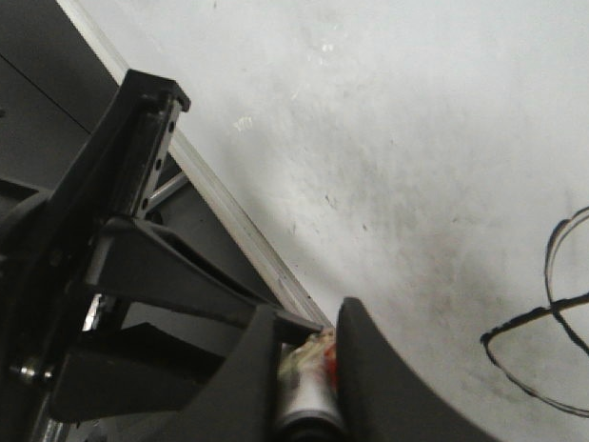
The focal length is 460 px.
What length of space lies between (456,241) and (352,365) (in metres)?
0.120

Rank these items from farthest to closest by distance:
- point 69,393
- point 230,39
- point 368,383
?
point 230,39, point 69,393, point 368,383

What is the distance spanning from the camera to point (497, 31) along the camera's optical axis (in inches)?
6.22

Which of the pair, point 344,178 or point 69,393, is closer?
point 69,393

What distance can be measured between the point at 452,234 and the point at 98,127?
139 mm

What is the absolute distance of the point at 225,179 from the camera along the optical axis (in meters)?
0.306

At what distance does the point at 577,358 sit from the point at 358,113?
0.128 metres

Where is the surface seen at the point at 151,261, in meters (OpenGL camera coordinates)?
(-0.043, -0.012, -0.143)

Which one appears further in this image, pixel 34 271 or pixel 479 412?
pixel 479 412

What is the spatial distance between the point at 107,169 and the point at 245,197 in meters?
0.138

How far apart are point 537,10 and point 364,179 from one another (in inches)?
3.73

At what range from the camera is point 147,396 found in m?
0.142

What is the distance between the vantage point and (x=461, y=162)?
0.587ft

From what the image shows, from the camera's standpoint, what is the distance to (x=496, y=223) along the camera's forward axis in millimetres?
174

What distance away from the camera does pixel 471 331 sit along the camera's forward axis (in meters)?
0.194

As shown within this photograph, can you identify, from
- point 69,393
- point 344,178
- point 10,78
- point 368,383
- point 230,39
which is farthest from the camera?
point 10,78

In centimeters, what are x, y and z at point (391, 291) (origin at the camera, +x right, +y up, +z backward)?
(4.6, -3.4, -22.1)

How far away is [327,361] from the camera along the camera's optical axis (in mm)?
103

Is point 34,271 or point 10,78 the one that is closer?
point 34,271

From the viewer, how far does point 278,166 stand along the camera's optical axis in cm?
26.2

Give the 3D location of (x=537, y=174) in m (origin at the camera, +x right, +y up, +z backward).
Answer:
(0.083, 0.016, -0.159)

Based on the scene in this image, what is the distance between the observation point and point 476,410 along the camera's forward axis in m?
0.201

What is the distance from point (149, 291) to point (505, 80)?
137 millimetres
